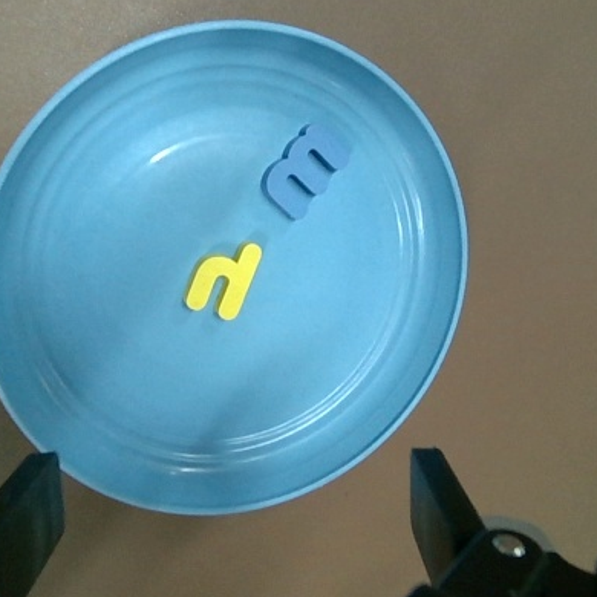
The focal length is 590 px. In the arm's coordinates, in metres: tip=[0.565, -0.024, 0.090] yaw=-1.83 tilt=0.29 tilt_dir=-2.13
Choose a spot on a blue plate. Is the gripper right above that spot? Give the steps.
Blue plate: pixel (92, 149)
Spot straight below the gripper: (189, 344)
Error right in the picture ≈ -0.033 m
Error up in the picture ≈ 0.082 m
Picture right, in the arm's axes = (cos(yaw), sin(yaw)) = (cos(-1.83), sin(-1.83)) = (-0.256, -0.967)
Picture up, in the arm's axes = (-sin(yaw), cos(yaw)) = (0.967, -0.256)
Move = error right · picture right + error up · picture up = -0.033 · (-0.256, -0.967) + 0.082 · (0.967, -0.256) = (0.088, 0.011) m
Goal = tip + move = (0.565, -0.024) + (0.088, 0.011) = (0.653, -0.013) m
Length of the move = √(0.088² + 0.011²) = 0.089 m
Lined up (within 0.02 m)? 0.089 ≥ 0.02, so no
